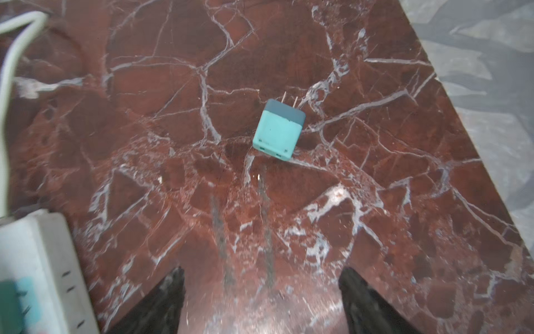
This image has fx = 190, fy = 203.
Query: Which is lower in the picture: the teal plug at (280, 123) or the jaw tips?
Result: The jaw tips are lower in the picture.
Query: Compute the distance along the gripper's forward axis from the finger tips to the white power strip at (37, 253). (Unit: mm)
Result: 49 mm in the pointing direction.
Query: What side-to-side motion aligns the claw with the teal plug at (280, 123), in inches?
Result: It's 0.9 in to the right.
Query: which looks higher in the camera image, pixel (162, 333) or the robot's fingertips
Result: In the camera image, the robot's fingertips appear higher than pixel (162, 333).
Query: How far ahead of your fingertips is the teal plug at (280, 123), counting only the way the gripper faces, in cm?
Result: 11.9 cm or so.
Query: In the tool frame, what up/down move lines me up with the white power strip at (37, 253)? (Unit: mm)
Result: It's 41 mm down in the gripper's frame.
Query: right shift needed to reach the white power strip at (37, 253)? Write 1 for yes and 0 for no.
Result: 0
